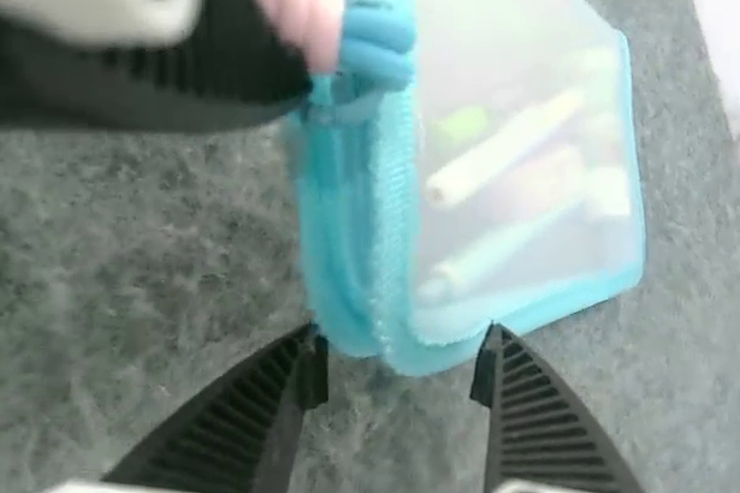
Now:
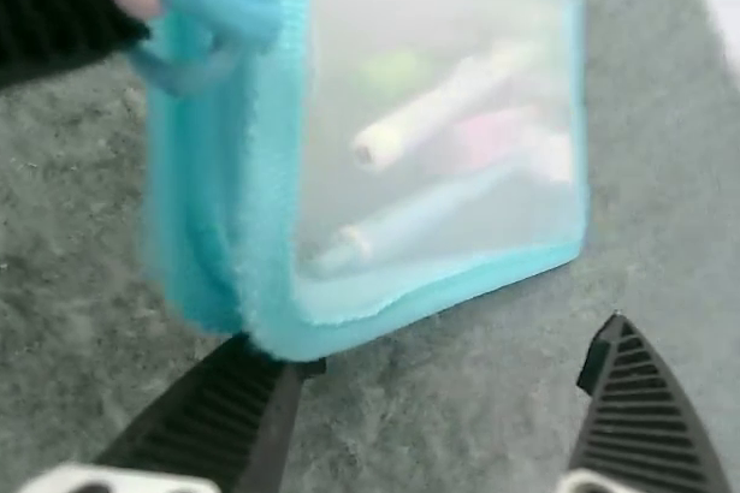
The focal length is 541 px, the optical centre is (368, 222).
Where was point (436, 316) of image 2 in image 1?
hidden
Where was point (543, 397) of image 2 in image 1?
hidden
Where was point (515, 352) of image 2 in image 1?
hidden
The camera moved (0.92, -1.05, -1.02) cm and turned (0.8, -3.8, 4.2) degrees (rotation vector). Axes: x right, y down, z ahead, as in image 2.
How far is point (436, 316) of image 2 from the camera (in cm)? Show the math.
In image 1: hidden, so can't triangulate
Depth ≈ 21.4 cm
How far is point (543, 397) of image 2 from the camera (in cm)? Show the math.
In image 1: hidden, so can't triangulate
Depth ≈ 23.2 cm
